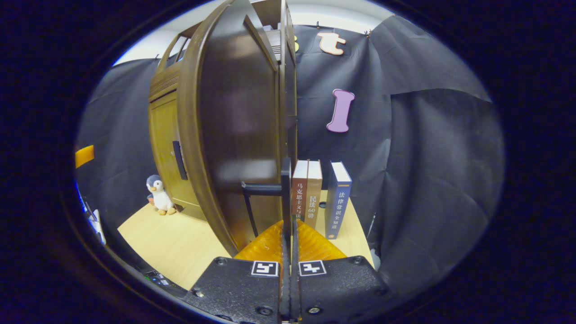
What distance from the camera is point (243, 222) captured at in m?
0.14

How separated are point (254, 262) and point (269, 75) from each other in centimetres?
31.1

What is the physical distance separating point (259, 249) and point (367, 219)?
1.23m

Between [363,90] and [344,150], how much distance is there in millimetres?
476

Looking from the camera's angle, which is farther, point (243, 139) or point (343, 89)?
point (343, 89)

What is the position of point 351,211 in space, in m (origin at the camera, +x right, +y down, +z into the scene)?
(0.293, 0.248, 0.597)

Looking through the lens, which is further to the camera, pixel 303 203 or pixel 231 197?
pixel 303 203

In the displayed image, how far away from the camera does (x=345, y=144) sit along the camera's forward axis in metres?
0.86

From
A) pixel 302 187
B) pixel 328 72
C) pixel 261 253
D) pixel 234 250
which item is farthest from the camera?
pixel 328 72

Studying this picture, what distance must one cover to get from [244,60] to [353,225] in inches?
25.62

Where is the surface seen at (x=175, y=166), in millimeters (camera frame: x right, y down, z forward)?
(-420, 6, 407)

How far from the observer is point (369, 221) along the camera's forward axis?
3.289 feet

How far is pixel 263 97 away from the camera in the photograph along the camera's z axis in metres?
0.21

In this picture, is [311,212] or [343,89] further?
[343,89]

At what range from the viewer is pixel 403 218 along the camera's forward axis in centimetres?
59.8

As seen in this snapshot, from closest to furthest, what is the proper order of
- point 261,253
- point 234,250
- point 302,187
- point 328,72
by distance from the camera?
point 261,253 → point 234,250 → point 302,187 → point 328,72

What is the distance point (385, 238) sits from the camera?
2.479ft

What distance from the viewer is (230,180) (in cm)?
12.3

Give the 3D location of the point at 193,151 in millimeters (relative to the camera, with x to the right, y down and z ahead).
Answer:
(-64, -10, 81)

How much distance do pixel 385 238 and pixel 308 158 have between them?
35.78 inches

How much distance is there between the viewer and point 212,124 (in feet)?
0.30

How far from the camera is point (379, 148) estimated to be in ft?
2.67

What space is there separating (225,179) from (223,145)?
0.111ft
